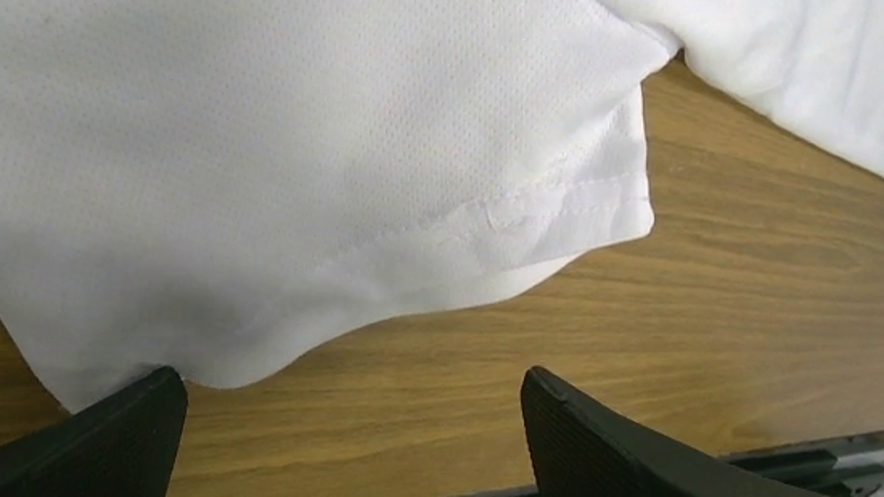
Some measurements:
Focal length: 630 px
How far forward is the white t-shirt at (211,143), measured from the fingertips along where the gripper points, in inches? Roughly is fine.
1 in.
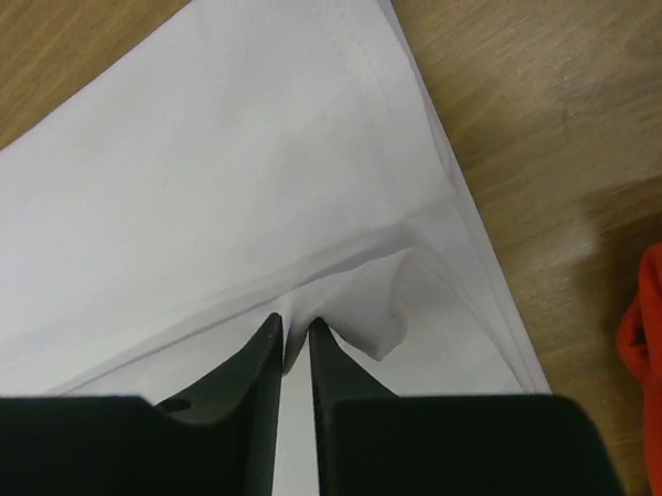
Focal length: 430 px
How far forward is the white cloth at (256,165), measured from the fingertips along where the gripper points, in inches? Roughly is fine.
2 in.
